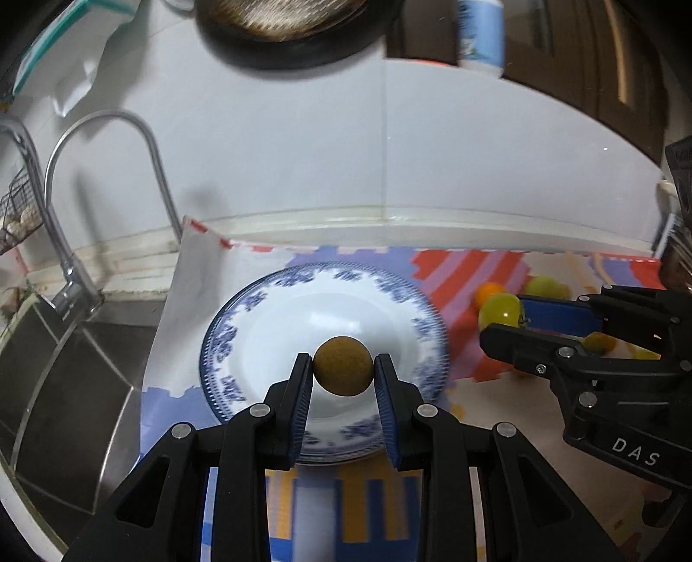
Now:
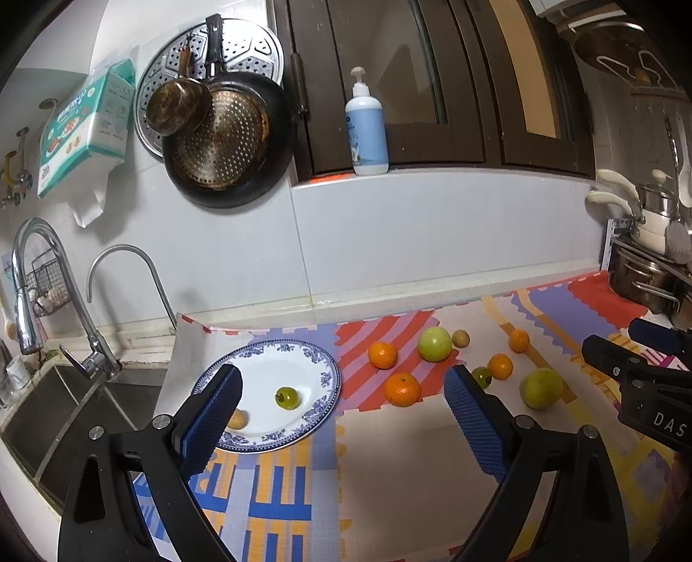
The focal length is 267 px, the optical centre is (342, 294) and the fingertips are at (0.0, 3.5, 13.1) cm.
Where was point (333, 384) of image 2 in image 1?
[439, 339]
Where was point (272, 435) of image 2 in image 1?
[359, 426]
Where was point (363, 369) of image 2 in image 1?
[463, 318]
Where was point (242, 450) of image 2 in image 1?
[312, 458]
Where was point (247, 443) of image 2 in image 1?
[319, 443]
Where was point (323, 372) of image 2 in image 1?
[415, 317]
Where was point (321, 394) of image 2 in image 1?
[422, 354]
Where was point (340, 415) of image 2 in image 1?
[452, 387]
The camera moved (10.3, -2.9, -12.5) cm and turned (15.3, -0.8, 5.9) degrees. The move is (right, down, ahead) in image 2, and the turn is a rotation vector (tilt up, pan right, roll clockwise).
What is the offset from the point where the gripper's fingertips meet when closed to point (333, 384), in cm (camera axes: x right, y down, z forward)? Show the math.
In image 1: (439, 339)
Lens distortion: small
Corrected for the turn = (439, 339) rotated by (-15.3, 0.8, -5.9) degrees = (460, 406)
Parallax in x = 460 − 333 = 127 px
Pixels from centre = 460 − 342 = 118 px
Depth = (focal length × move right − pixels from centre × move ahead) / parallax = (267 × 10.3 − 118 × (-12.5)) / 127 = (2750.1 − (-1475)) / 127 = 4225.1 / 127 = 33.3 cm
Right of the camera ≈ -1.2 cm
Down from the camera ≈ 11.7 cm
From the fingertips = (right, down, depth) − fingertips = (-1.2, 11.7, 33.3) − (0.0, 3.5, 13.1) = (-1.2, 8.2, 20.2) cm
Between the fingers? no
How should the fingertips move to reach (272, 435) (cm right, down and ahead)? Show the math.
In image 1: (359, 426)
Lens distortion: too large to triangulate
Depth by eye ≈ 26.4 cm
Right of the camera ≈ -8.0 cm
Down from the camera ≈ 15.9 cm
From the fingertips = (right, down, depth) − fingertips = (-8.0, 15.9, 26.4) − (0.0, 3.5, 13.1) = (-8.0, 12.4, 13.3) cm
Between the fingers? no
